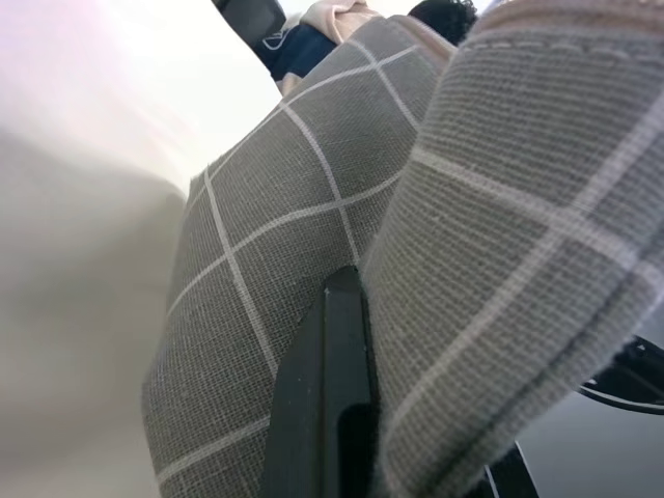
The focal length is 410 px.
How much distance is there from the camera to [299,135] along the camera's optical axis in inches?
4.63

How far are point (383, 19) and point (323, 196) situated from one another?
3.21 inches

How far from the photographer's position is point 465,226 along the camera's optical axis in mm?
60

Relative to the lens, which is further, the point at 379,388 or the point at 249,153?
the point at 249,153

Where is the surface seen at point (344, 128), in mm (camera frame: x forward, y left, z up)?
(116, -4, 35)

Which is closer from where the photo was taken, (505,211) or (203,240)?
(505,211)

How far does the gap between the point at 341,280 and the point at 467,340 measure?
0.102 ft

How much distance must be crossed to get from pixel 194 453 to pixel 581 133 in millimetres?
87

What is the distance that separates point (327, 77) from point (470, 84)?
0.07 m

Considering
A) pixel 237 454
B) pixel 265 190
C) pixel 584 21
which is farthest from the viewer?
pixel 265 190

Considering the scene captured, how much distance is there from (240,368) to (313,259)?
3.0 cm

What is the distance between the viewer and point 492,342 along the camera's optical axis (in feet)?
0.18

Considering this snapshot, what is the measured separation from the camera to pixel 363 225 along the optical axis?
0.10 metres

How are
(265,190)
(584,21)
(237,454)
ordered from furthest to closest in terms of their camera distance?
(265,190) > (237,454) > (584,21)

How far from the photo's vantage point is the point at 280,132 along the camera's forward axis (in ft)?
0.40

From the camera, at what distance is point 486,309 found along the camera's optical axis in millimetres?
56

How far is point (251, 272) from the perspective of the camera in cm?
9.8

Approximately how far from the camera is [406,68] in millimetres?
127

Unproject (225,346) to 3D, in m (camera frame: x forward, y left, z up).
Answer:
(0.089, 0.023, -0.021)

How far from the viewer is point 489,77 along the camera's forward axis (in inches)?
2.51

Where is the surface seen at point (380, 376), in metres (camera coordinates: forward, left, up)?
(0.063, -0.007, -0.019)

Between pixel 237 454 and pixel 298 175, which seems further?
pixel 298 175

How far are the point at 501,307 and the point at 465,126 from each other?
0.096ft
